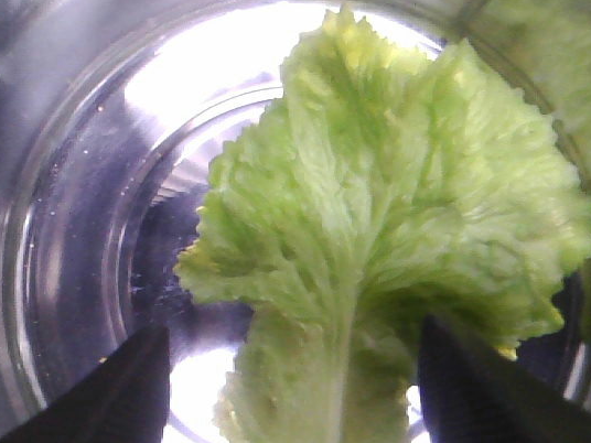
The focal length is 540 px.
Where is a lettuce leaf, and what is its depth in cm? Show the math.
Pixel: (391, 220)
Edge pixels: (222, 409), (515, 89)
Size in the image = √((515 − 222)² + (409 − 89)²) = 434 px
Real size ≈ 10.7 cm
Depth = focal length × real size / size in the image = 540 × 10.7 / 434 = 13.3 cm
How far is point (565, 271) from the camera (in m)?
0.131
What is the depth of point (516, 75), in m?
0.154
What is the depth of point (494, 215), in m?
0.127
